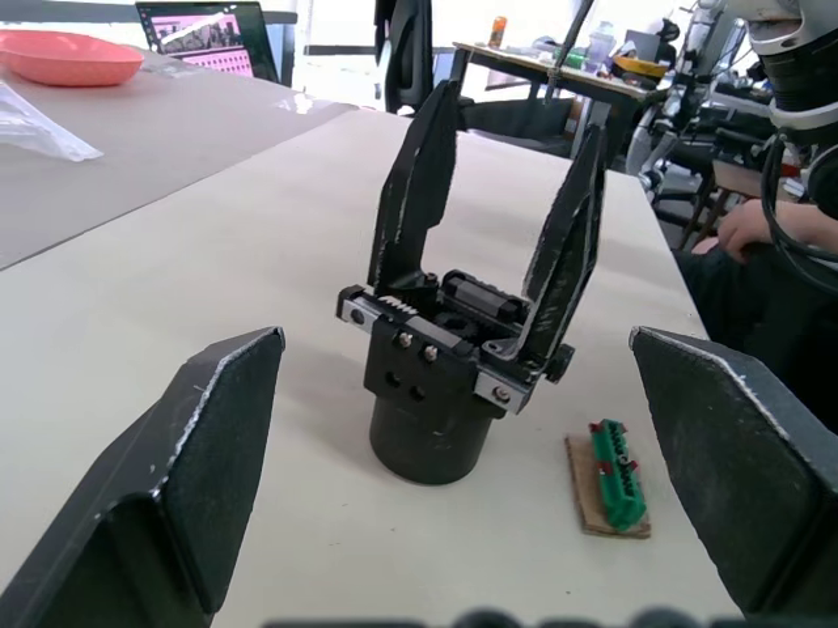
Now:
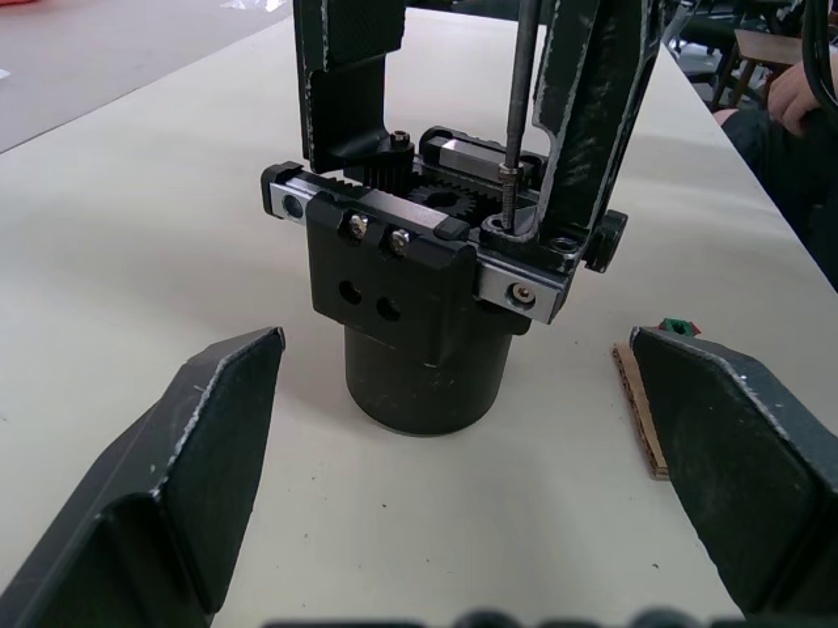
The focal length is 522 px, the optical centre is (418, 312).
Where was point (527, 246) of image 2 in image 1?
[508, 363]
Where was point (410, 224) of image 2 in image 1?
[438, 342]
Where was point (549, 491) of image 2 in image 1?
[508, 533]
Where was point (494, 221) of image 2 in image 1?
[490, 345]
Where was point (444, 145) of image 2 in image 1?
[459, 286]
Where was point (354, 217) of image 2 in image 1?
[403, 334]
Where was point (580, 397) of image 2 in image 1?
[537, 469]
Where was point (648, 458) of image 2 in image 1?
[581, 518]
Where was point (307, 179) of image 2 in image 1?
[367, 299]
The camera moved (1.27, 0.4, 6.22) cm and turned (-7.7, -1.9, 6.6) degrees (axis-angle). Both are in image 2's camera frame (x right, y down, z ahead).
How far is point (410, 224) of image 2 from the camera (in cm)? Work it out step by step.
Match in image 1: (438, 342)
Lens distortion: small
Corrected for the turn = (438, 342) rotated by (7.7, 1.9, -6.6) degrees = (455, 268)
Parallax in x = 455 - 410 = 45 px
Pixels from centre = 455 - 418 = 37 px
Depth = (focal length * move right - pixels from centre * move ahead) / parallax = (522 * 1.27 - 37 * 6.22) / 45 = (662.94 - 230.14) / 45 = 432.8 / 45 = 9.6 cm
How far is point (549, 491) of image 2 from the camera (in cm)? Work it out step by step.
Match in image 1: (508, 533)
Lens distortion: small
Corrected for the turn = (508, 533) rotated by (7.7, 1.9, -6.6) degrees = (542, 444)
Parallax in y = 444 - 491 = -47 px
Pixels from centre = 444 - 312 = 132 px
Depth = (focal length * move down - pixels from centre * move ahead) / parallax = (522 * 0.4 - 132 * 6.22) / (-47) = (208.8 - 821.04) / (-47) = -612.24 / (-47) = 13.0 cm
